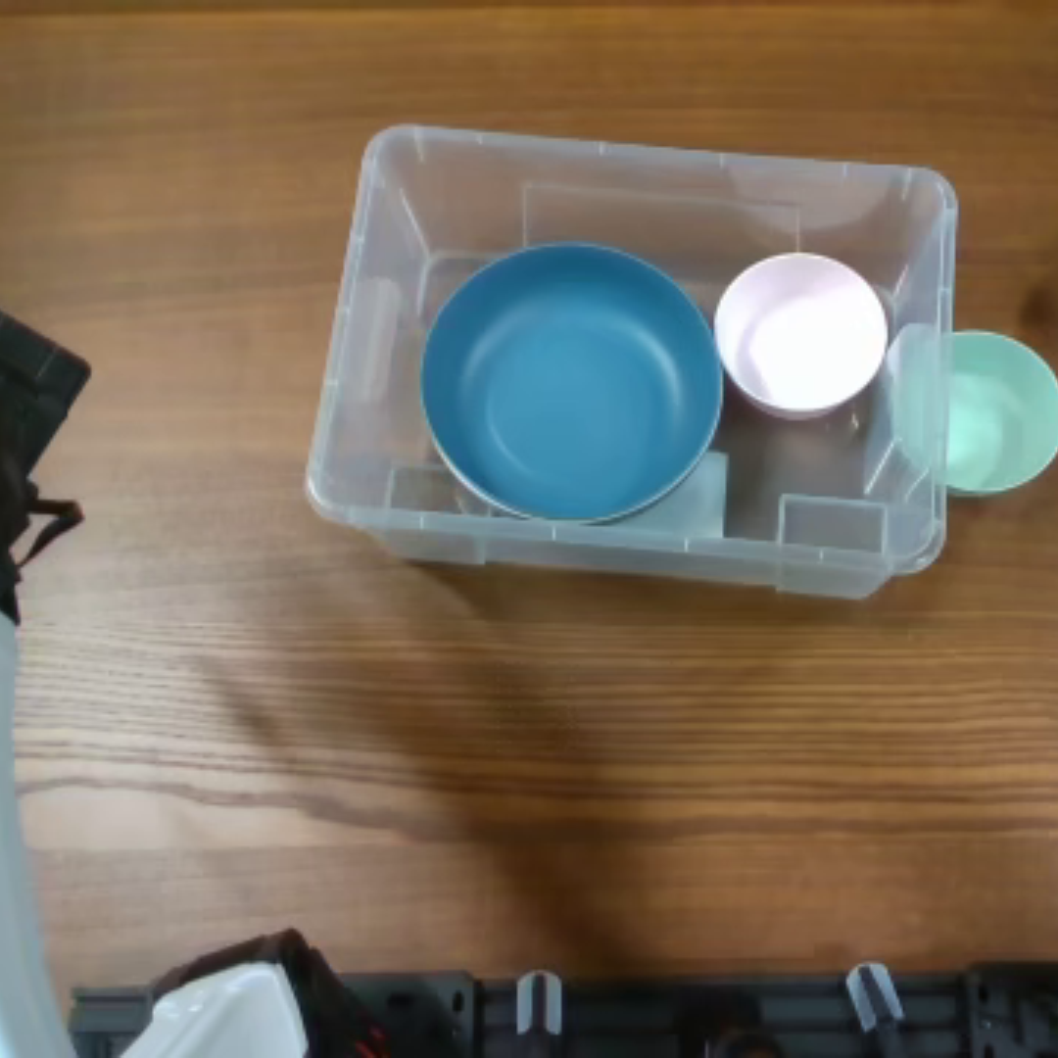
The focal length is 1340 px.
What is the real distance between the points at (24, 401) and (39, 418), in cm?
1.0
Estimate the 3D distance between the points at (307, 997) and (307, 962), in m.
0.018
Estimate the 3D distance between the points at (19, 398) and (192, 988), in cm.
29.9
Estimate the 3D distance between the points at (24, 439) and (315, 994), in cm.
31.3
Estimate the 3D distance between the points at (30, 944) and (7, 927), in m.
0.015
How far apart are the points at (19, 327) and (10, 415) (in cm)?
4.5
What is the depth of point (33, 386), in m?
0.621
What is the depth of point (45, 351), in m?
0.639
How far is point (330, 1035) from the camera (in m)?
0.713
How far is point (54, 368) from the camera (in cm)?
64.3
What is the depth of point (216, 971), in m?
0.671
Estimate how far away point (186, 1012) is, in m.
0.623
